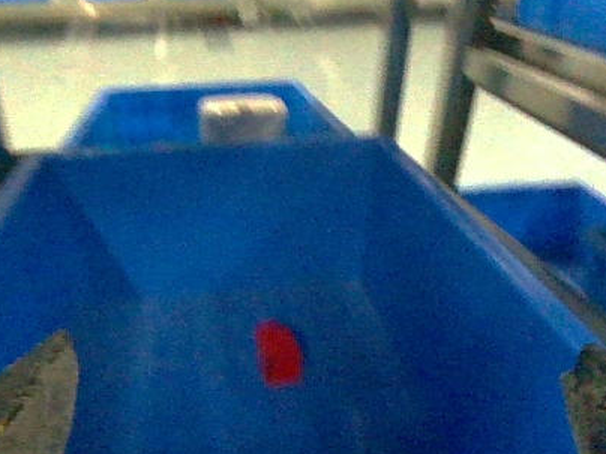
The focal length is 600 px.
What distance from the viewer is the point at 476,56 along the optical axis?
3.119ft

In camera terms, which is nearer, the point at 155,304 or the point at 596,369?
the point at 596,369

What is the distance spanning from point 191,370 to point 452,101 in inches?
26.99

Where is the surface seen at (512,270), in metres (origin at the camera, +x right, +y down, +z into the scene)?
(0.127, 0.026, 0.374)

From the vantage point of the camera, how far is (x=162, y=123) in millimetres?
1012

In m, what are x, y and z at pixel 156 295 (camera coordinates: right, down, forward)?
(-0.160, 0.075, 0.650)

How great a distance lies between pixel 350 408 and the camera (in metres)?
0.51

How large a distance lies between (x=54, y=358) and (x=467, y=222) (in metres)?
0.38

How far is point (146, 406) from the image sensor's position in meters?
0.51

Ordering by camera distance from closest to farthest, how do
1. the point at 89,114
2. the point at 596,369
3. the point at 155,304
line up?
the point at 596,369
the point at 155,304
the point at 89,114

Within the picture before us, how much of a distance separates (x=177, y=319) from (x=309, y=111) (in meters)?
0.39

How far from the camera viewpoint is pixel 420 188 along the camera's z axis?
0.51m

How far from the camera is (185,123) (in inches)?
39.97

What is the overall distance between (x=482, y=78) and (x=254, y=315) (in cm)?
55.8

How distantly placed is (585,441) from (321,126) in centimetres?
72.0

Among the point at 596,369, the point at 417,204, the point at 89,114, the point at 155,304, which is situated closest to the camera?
the point at 596,369

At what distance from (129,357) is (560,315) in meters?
0.39

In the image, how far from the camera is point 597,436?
93 mm

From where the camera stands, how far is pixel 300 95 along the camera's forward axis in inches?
37.01

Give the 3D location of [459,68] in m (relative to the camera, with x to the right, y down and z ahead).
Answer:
(0.254, -0.260, 0.990)

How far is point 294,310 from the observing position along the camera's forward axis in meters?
0.63

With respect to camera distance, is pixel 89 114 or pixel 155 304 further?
pixel 89 114
